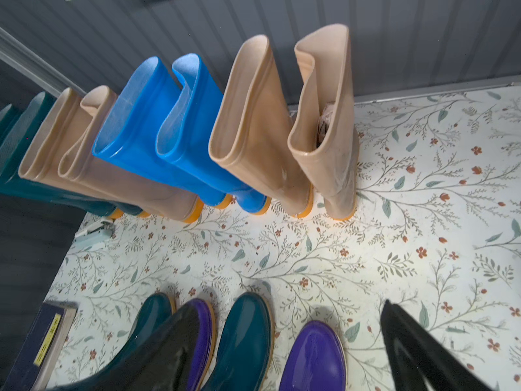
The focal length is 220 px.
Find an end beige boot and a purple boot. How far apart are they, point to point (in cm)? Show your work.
End beige boot: at (69, 153), depth ~ 30.9 cm
Purple boot: at (314, 371), depth ~ 31.8 cm
Offset in the image plane ~ 45.4 cm
Depth offset = 31.8 - 30.9 = 0.9 cm
Distance = sqrt(offset in the image plane**2 + depth offset**2) = sqrt(45.4**2 + 0.9**2) = 45.4 cm
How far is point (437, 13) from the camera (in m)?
0.388
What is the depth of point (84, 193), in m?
0.392
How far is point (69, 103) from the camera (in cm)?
37.8
